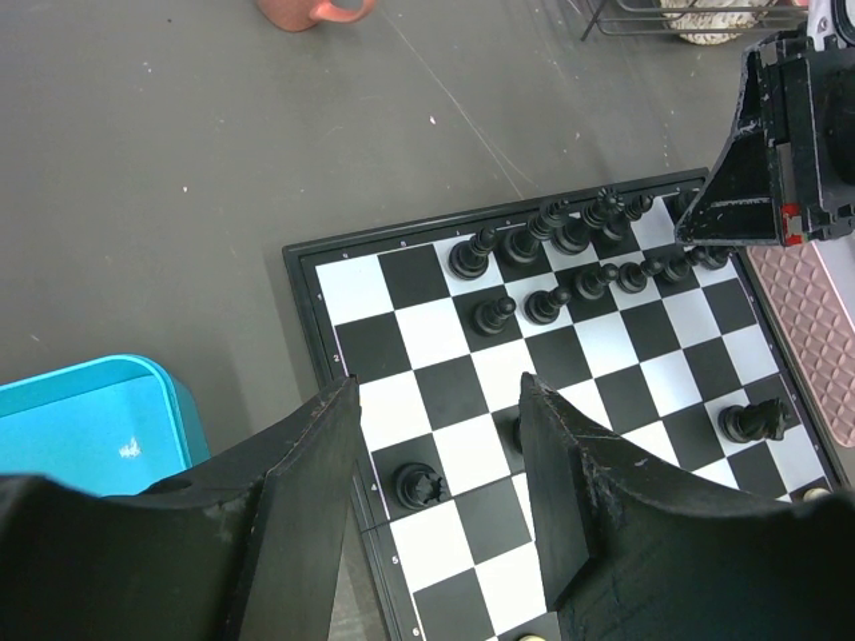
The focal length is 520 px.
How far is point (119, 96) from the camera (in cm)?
31.2
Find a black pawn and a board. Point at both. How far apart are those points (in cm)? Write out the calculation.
Black pawn: pixel (470, 254), depth: about 30.2 cm
Board: pixel (651, 361), depth: about 33.1 cm
Gap across the image: about 13.3 cm
Depth gap = 33.1 - 30.2 = 2.9 cm
Straight-line distance = sqrt(gap across the image^2 + depth gap^2) = sqrt(13.3^2 + 2.9^2) = 13.6 cm
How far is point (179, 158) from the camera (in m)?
0.311
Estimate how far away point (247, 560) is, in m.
0.067
